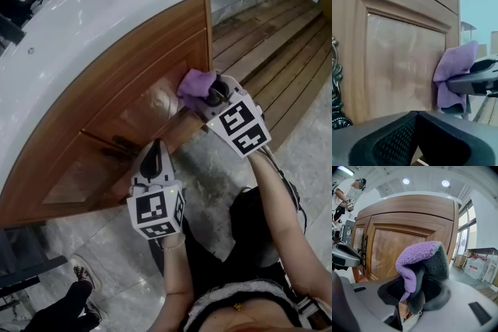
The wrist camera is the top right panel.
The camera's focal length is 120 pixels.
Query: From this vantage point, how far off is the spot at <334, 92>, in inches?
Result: 3.5 in
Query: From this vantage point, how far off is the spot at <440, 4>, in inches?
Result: 7.2 in
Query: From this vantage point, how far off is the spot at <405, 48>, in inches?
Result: 5.9 in
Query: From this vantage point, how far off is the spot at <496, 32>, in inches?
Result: 67.1 in
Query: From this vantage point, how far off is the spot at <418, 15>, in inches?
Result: 5.9 in
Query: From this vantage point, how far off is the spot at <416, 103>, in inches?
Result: 7.5 in
